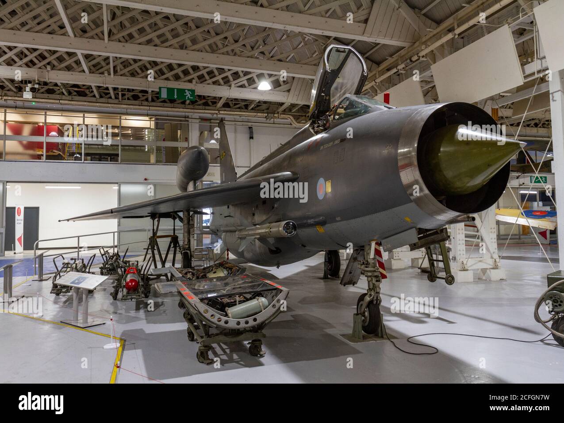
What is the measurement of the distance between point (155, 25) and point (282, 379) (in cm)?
1284

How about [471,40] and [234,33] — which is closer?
[471,40]

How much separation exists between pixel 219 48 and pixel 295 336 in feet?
36.8

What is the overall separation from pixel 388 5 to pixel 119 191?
49.3 feet

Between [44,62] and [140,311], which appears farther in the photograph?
[44,62]

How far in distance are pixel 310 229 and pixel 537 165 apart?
10185 mm

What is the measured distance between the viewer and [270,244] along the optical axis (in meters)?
6.66

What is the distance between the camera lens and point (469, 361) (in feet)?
12.7

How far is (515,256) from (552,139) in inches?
428

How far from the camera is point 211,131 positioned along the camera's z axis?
66.1 feet

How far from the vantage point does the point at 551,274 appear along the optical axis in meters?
4.71

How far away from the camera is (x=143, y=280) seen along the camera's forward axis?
7.74 m

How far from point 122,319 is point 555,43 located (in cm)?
895

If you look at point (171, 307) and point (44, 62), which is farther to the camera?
point (44, 62)

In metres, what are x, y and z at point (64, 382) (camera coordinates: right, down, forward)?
(-2.16, 1.70, 3.42)

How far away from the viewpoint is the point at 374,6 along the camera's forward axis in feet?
31.9

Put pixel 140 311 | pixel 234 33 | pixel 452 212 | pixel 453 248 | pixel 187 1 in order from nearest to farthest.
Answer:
1. pixel 452 212
2. pixel 140 311
3. pixel 187 1
4. pixel 453 248
5. pixel 234 33

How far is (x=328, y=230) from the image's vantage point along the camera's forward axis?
4618 mm

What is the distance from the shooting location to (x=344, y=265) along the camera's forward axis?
1287 centimetres

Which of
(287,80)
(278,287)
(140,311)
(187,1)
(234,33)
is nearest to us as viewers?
(278,287)

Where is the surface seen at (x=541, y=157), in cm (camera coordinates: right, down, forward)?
(1876, -392, 2475)

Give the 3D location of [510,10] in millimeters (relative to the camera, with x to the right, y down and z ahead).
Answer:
(6018, -5278, 9004)

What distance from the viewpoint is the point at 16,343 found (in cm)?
469
